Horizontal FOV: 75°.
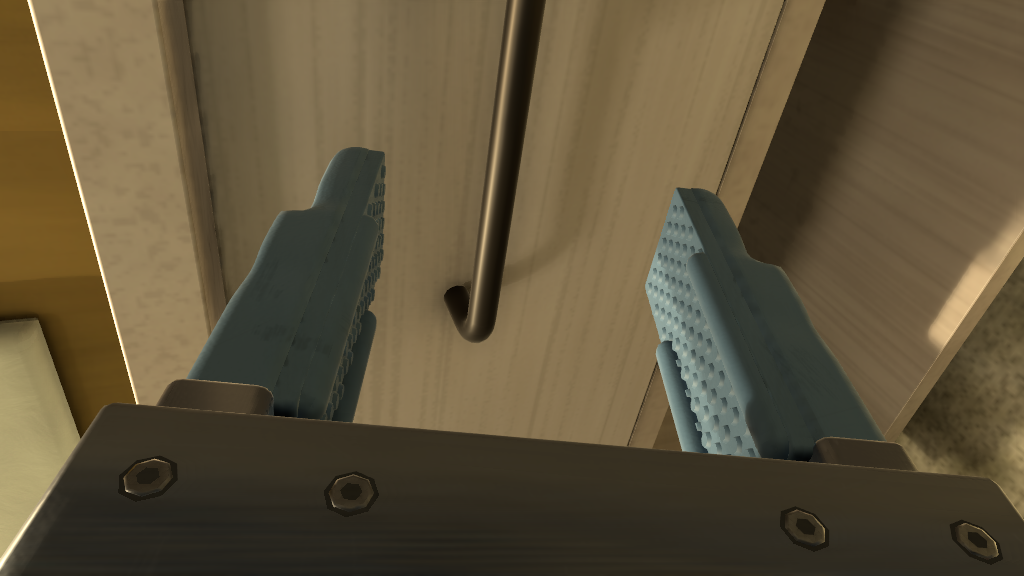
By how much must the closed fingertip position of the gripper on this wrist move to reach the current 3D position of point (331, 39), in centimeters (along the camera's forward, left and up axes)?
(3.1, 5.3, 5.4)

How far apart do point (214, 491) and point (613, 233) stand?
0.22 m

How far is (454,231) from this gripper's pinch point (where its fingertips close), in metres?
0.09

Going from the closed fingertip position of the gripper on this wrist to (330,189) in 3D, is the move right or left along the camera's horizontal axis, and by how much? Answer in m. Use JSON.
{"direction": "left", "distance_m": 0.037}

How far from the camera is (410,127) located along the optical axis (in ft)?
0.68

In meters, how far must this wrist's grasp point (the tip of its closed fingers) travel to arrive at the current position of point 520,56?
0.05

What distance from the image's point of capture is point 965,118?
1.300 ft

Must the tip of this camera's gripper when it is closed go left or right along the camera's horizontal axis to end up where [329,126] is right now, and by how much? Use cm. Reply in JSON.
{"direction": "left", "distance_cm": 5.7}

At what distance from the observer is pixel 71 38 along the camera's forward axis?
0.15 m

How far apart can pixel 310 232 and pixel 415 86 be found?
0.340 feet

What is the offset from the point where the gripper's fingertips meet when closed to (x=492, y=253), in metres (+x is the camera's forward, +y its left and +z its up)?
(0.053, 0.009, -0.004)

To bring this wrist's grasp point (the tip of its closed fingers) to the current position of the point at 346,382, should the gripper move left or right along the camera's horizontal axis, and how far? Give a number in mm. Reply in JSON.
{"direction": "left", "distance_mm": 32}

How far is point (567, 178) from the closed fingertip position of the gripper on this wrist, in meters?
0.09

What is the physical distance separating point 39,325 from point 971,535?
711 mm

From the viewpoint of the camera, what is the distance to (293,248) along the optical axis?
0.350 ft

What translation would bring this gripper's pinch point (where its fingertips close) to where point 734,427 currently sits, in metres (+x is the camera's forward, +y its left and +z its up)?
(-0.048, -0.033, -0.037)

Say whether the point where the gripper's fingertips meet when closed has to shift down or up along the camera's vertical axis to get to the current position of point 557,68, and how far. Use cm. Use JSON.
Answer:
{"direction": "up", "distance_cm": 5.5}

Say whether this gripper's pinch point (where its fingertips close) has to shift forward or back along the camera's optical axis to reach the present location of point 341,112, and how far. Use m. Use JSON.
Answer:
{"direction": "forward", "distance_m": 0.044}

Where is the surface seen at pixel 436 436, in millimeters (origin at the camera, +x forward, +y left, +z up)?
(67, 8, -15)

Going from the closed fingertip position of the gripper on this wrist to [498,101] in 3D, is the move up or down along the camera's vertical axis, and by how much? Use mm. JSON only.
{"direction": "up", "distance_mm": 36}
